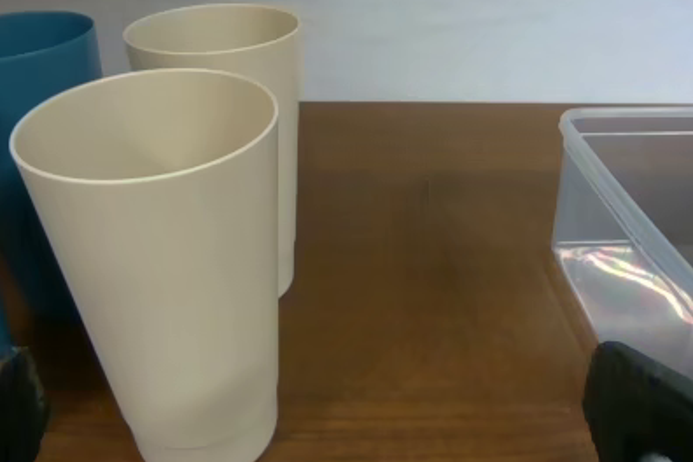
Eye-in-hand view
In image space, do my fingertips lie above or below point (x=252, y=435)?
Above
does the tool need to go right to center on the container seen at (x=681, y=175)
Yes
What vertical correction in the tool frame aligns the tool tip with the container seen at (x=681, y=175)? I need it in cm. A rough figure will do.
9 cm down
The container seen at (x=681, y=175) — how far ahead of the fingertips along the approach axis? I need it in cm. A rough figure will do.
~26 cm
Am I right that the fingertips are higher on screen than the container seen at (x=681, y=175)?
No
